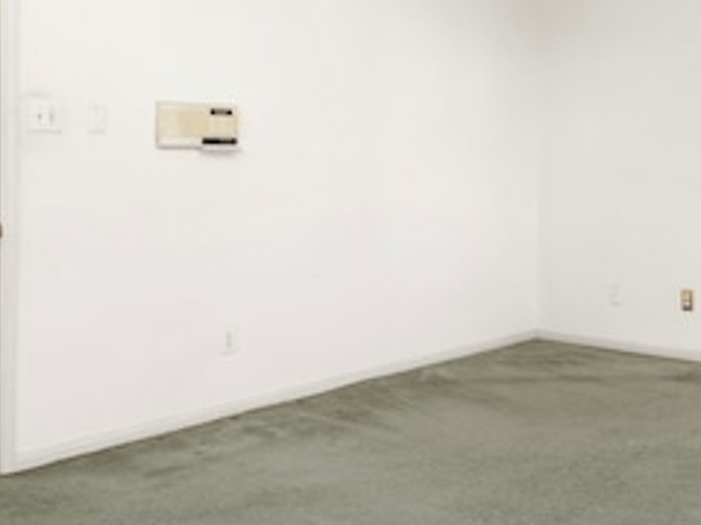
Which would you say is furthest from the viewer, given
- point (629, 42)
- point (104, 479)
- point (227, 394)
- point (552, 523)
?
point (629, 42)

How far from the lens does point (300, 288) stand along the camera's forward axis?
4905mm

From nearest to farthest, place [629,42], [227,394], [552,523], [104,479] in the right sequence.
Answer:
1. [552,523]
2. [104,479]
3. [227,394]
4. [629,42]

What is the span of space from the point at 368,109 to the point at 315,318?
118 cm

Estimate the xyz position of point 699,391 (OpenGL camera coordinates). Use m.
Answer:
(1.85, -0.70, -4.60)

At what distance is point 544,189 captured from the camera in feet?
20.0

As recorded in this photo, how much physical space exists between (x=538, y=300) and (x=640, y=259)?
88 centimetres

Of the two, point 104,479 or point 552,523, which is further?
point 104,479

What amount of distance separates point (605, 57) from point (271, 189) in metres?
2.41

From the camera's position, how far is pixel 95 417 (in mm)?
4226

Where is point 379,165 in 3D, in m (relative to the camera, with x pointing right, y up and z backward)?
(0.19, 0.56, -5.20)

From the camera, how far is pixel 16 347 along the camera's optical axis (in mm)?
3991

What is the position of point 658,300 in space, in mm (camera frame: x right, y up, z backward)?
(1935, -251, -5468)

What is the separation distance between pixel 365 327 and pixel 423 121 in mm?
1257

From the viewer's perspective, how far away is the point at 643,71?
17.8 feet

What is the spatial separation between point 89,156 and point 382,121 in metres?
1.68

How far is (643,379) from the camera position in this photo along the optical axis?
4.93 metres

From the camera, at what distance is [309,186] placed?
4.89m

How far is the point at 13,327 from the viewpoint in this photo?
397 centimetres

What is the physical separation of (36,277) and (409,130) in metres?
2.19

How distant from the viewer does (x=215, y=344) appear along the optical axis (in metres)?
4.59

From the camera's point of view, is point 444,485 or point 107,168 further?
point 107,168

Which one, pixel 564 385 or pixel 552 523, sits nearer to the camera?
pixel 552 523
